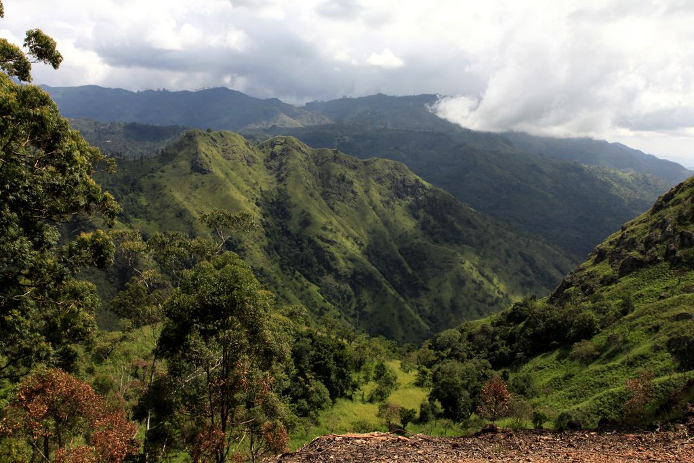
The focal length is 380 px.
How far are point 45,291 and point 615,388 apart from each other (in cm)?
5087

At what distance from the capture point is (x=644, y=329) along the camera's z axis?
55438 millimetres

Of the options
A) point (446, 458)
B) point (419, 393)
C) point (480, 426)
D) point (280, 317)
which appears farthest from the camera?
point (419, 393)

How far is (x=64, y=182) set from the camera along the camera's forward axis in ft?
50.6

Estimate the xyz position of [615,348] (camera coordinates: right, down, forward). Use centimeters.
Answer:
(3957, 1731, 5584)

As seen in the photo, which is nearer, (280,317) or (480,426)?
(280,317)

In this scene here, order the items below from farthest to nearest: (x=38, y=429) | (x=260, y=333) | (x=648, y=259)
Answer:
(x=648, y=259) → (x=260, y=333) → (x=38, y=429)

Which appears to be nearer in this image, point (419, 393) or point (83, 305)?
point (83, 305)

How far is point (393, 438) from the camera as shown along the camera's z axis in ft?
45.8

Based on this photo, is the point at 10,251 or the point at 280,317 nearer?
the point at 10,251

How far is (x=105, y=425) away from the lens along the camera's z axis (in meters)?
17.8

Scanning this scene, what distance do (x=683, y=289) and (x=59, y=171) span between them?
3295 inches

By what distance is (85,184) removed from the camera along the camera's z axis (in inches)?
687

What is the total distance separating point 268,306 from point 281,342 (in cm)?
240

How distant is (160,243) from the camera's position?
147 feet

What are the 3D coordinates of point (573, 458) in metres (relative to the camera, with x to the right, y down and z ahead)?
(6.89, 6.90, 11.49)

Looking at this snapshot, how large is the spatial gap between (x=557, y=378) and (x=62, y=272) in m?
65.5

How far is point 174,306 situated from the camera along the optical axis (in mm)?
21031

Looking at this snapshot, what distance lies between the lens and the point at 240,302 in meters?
20.5

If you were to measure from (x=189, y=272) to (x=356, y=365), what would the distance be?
45993mm

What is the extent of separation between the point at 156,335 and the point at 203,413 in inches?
1320

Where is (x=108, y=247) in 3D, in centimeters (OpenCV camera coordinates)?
(-1209, 79, 1920)

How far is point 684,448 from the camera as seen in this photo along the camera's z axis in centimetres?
1099
